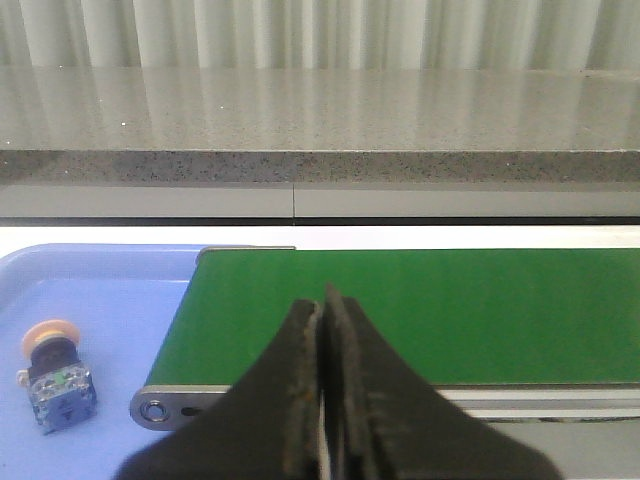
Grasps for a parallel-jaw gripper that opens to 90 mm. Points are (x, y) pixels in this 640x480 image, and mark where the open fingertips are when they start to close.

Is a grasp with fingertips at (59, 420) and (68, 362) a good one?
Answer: No

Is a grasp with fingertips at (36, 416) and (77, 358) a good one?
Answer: No

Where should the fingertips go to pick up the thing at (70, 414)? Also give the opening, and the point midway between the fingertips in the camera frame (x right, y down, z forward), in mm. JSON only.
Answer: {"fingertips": [[15, 397], [98, 368]], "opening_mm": 54, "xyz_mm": [-186, 117, 351]}

